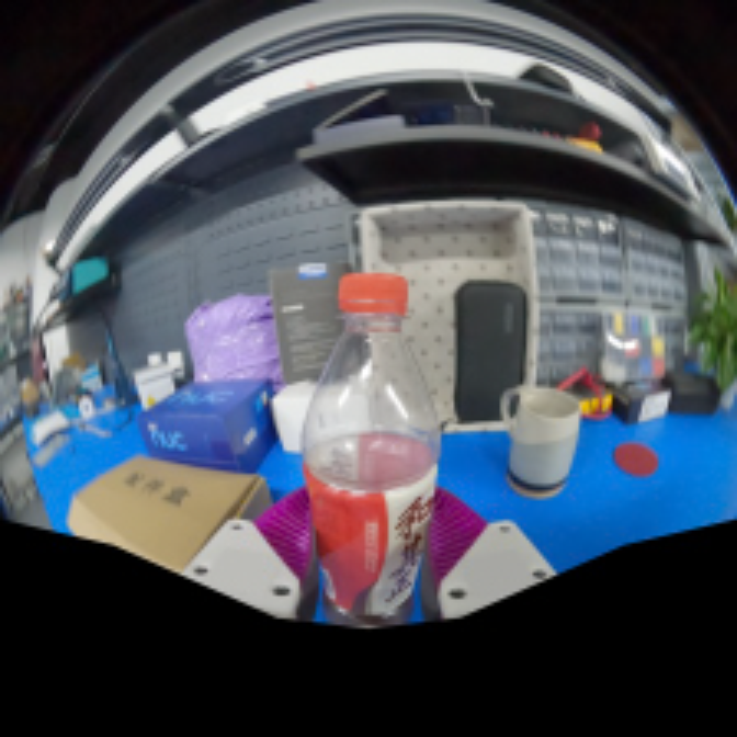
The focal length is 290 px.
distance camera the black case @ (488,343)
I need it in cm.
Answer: 38.7cm
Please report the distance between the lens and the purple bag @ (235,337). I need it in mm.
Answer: 487mm
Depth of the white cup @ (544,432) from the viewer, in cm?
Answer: 24.2cm
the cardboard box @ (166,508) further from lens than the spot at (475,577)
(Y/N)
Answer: Y
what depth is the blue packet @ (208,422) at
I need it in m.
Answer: 0.323m
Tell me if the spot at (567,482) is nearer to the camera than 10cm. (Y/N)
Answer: N
